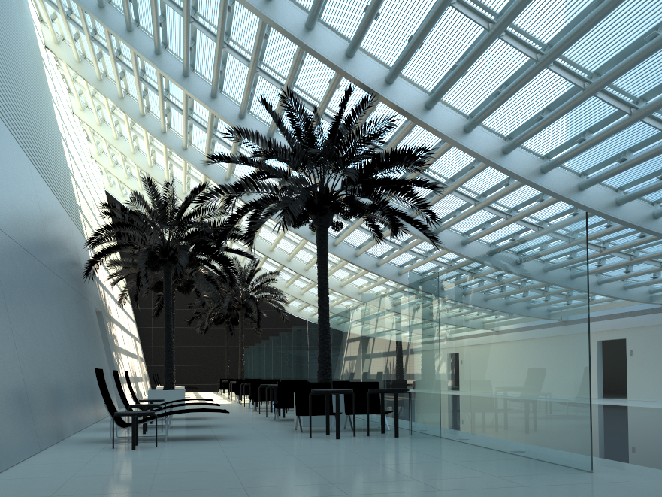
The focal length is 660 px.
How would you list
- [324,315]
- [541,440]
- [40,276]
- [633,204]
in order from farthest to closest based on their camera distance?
1. [633,204]
2. [324,315]
3. [40,276]
4. [541,440]

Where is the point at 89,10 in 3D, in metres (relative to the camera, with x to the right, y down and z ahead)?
(-6.69, -6.48, 19.36)

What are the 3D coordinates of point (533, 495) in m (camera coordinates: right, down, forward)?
(1.68, 2.02, 5.20)

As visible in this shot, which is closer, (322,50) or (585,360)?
(585,360)

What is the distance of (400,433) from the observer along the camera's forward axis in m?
10.9

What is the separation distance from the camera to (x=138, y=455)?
810 centimetres

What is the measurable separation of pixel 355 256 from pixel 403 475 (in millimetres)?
19949

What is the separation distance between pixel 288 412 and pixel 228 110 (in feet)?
29.0

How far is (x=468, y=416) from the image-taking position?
9.20 meters

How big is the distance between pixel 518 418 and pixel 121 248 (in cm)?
1310

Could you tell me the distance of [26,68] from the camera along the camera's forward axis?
17.9 metres

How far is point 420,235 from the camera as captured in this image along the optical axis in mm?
20332

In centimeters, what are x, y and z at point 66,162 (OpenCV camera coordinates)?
(-875, -280, 2226)

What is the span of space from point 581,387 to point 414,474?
1.95 m

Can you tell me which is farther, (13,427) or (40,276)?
(40,276)

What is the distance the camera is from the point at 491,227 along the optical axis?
18683 mm

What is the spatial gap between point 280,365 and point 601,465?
17779 mm

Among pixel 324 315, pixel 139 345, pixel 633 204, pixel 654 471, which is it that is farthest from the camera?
pixel 139 345

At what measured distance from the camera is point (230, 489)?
218 inches

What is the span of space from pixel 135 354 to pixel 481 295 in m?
27.9

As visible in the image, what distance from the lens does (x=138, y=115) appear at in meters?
25.3

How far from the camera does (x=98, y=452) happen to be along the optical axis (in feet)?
27.8

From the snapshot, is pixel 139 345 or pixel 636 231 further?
pixel 139 345
